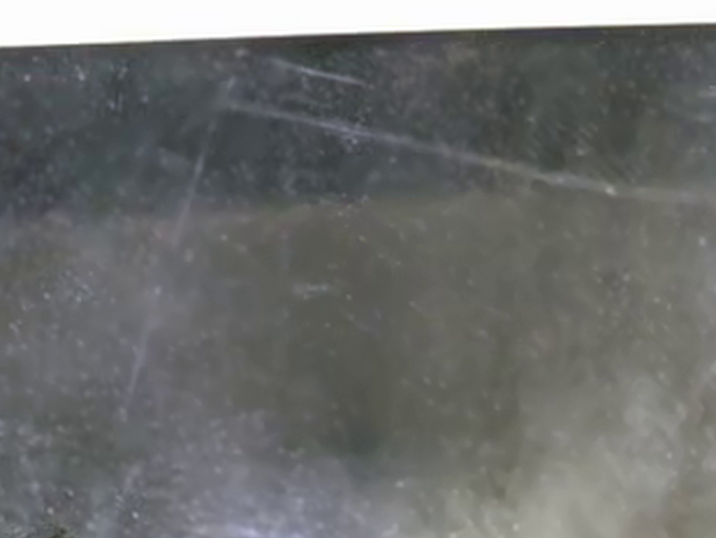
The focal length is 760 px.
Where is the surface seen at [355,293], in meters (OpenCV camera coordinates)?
(0.000, 0.009, 0.278)

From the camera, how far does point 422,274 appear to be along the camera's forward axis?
0.28 m

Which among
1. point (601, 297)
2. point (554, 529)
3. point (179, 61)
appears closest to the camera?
point (554, 529)

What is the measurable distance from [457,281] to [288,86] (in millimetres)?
98

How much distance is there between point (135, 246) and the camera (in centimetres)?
28.2

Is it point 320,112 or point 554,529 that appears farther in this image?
point 320,112

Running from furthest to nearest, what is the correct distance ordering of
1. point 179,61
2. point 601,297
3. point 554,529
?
1. point 179,61
2. point 601,297
3. point 554,529

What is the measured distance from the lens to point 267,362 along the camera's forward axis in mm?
272

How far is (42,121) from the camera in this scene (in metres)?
0.29

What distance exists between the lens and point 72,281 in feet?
0.92

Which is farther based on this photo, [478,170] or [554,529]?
[478,170]

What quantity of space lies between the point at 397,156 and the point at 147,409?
0.13m

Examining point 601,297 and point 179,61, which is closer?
point 601,297

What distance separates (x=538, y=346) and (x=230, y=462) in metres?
0.12

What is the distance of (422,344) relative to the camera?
0.27 meters

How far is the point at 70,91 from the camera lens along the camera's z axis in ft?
0.97

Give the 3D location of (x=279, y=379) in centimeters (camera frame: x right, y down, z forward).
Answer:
(-2.7, 3.9, 27.1)

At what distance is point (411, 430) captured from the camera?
10.46 inches

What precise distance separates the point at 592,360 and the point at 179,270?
0.502 ft

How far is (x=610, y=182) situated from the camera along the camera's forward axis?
289mm

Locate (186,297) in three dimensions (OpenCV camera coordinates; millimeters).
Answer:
(-60, 11, 278)

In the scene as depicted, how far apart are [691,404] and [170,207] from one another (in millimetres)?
205

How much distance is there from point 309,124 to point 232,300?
0.238ft
